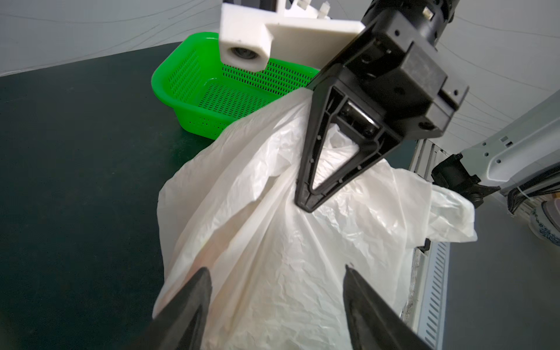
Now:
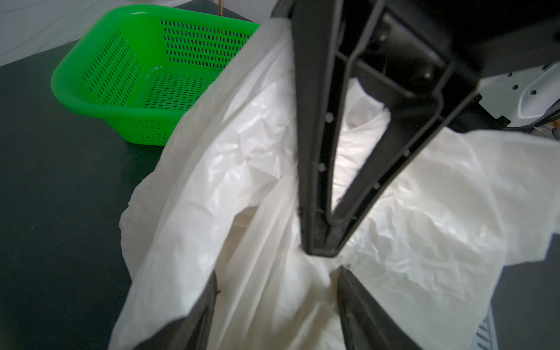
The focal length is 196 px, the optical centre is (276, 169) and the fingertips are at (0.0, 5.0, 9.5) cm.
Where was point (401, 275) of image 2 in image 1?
[350, 242]
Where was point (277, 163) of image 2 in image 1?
[292, 156]
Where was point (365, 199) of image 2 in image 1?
[333, 187]
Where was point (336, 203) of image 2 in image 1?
[317, 185]
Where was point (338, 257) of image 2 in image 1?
[310, 212]
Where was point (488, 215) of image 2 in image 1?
[398, 214]
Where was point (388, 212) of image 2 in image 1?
[347, 200]
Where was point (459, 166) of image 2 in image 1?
[386, 183]
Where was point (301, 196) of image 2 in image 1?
[299, 173]
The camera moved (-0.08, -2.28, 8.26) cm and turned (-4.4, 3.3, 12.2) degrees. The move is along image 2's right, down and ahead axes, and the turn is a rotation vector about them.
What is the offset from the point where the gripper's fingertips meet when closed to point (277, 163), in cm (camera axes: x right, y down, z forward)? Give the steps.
Match in image 1: (292, 156)
Lens distortion: small
Corrected for the turn = (292, 156) rotated by (4.4, -3.3, -12.2) degrees = (276, 139)
Disparity in y = 139 - 163 = -24 px
Pixels from centre = 139 - 169 = -30 px
Depth = (focal length * move down - pixels from centre * move ahead) / disparity = (196 * (-2.28) - (-30) * 8.26) / (-24) = (-446.88 - (-247.8)) / (-24) = -199.08 / (-24) = 8.3 cm
Right of the camera = (x - centre x) * depth / focal length = (277 - 276) * 8.3 / 196 = 0.0 cm
Down from the camera = (y - centre y) * depth / focal length = (163 - 169) * 8.3 / 196 = -0.3 cm
From the fingertips = (right, down, depth) - fingertips = (0.0, -0.3, 8.3) - (0.0, 5.0, 9.5) = (0.0, -5.3, -1.2) cm
Is that point where the fingertips would close? no
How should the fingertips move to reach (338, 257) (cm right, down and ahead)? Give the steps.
Match in image 1: (310, 212)
Lens distortion: small
Corrected for the turn = (310, 212) rotated by (4.4, -3.3, -12.2) degrees = (305, 189)
Disparity in y = 189 - 257 = -68 px
Pixels from centre = 189 - 169 = 20 px
Depth = (focal length * move down - pixels from centre * move ahead) / disparity = (196 * (-2.28) - 20 * 8.26) / (-68) = (-446.88 - 165.2) / (-68) = -612.08 / (-68) = 9.0 cm
Right of the camera ≈ 2.8 cm
Down from the camera ≈ 3.8 cm
From the fingertips = (right, down, depth) - fingertips = (2.8, 3.8, 9.0) - (0.0, 5.0, 9.5) = (2.8, -1.2, -0.5) cm
Is that point where the fingertips would close? maybe
